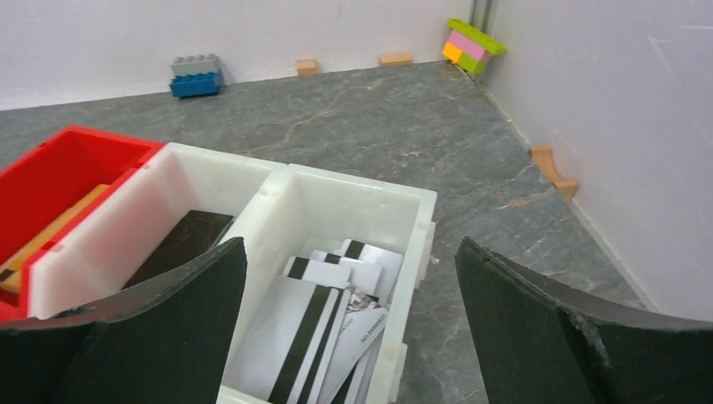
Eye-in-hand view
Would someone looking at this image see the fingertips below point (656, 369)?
no
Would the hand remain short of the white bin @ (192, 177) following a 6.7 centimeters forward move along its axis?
yes
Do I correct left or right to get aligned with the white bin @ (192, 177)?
left
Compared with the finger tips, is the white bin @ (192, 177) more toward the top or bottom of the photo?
top
